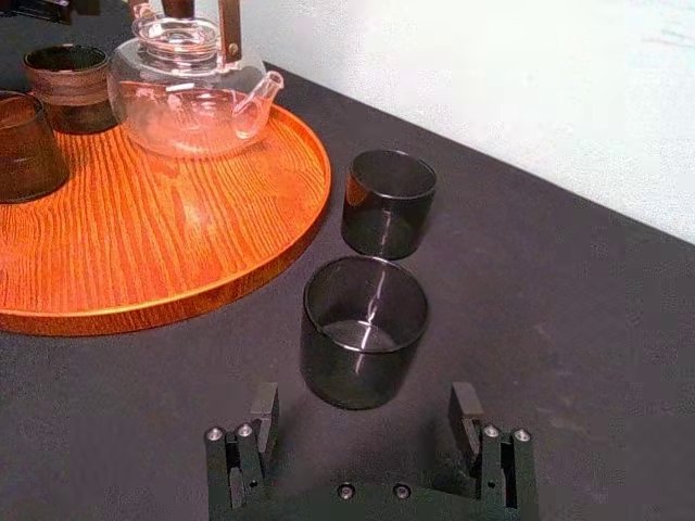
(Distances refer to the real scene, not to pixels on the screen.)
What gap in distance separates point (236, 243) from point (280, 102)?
260 millimetres

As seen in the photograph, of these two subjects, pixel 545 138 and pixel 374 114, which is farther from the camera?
pixel 374 114

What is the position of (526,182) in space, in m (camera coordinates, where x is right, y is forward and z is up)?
(0.179, 0.433, 0.086)

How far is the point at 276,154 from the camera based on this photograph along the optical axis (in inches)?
16.14

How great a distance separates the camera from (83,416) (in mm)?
217

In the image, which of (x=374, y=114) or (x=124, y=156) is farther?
(x=374, y=114)

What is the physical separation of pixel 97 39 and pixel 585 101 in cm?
62.0

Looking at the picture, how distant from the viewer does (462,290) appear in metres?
0.313

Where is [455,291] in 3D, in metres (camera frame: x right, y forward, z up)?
(0.077, 0.311, -0.018)

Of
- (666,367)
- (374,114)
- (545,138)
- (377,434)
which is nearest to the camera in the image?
(377,434)

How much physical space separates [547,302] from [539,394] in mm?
83

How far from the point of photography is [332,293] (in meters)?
0.254

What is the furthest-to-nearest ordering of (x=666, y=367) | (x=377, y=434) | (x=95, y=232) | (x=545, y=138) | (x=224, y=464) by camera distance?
(x=545, y=138) → (x=95, y=232) → (x=666, y=367) → (x=377, y=434) → (x=224, y=464)

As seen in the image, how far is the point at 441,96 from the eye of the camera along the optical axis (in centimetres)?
47.5

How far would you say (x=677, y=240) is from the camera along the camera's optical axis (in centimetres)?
39.2

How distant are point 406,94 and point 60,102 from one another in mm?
350

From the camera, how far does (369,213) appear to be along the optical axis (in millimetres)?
301

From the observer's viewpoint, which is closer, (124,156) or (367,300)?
(367,300)

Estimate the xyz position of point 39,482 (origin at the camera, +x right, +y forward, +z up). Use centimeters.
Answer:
(-14.2, 19.3, -9.8)

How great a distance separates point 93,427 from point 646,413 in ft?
1.018

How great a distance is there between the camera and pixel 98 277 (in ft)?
0.912

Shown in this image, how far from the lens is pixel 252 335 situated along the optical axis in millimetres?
264

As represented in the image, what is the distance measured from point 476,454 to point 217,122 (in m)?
0.326
